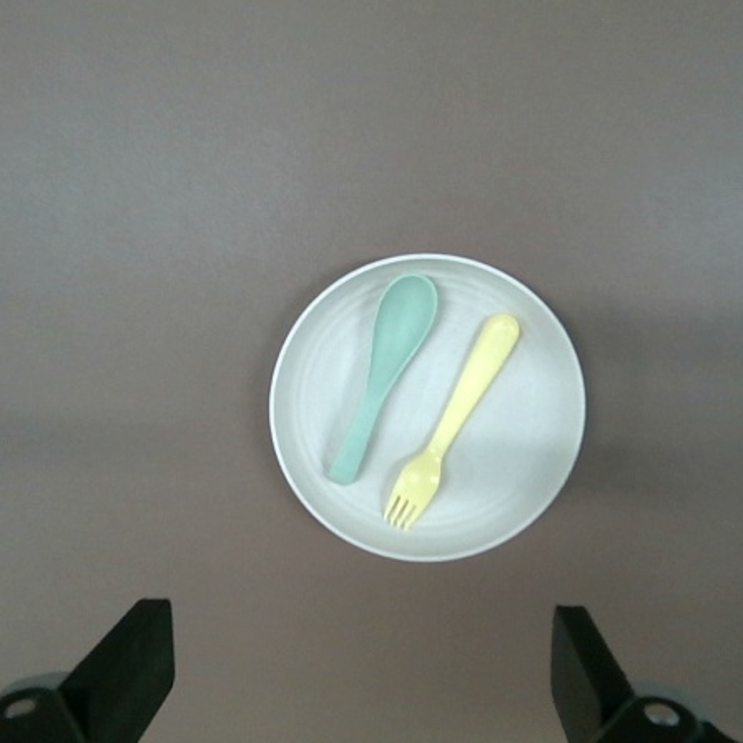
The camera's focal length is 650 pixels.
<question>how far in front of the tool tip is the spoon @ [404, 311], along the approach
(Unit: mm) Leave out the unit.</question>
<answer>250</answer>
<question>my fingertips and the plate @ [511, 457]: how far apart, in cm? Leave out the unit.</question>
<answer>28.6</answer>
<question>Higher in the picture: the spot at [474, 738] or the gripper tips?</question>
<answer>the gripper tips</answer>
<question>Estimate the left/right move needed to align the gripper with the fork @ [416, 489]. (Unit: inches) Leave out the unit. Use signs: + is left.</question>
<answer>-0.7</answer>
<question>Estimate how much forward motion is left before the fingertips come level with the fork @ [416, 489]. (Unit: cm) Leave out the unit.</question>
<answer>26.6</answer>
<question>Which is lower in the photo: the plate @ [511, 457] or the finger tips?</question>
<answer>the finger tips</answer>
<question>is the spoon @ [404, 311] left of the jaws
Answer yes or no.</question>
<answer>no</answer>
